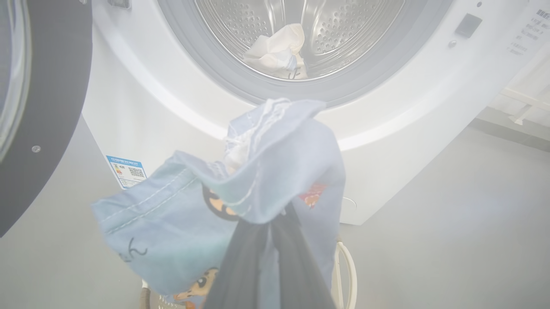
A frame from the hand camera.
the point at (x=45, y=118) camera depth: 180 mm
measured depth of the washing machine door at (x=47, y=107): 178 mm
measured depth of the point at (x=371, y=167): 366 mm
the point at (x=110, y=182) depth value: 468 mm
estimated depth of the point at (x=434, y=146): 326 mm
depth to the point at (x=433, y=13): 216 mm
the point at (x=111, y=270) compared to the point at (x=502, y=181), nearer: The point at (x=111, y=270)
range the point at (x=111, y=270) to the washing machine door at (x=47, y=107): 324 mm
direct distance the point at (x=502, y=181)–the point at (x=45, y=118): 1365 mm
